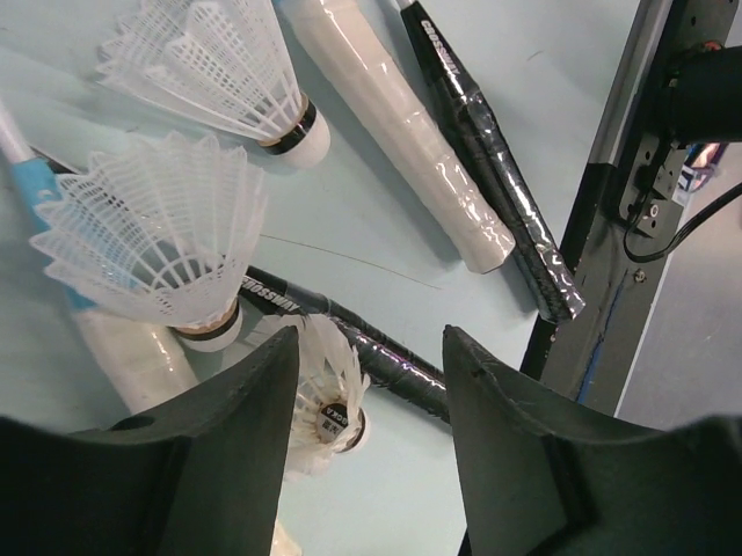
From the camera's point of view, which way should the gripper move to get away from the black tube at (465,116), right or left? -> left
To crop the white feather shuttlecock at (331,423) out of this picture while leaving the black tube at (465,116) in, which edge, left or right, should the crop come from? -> left
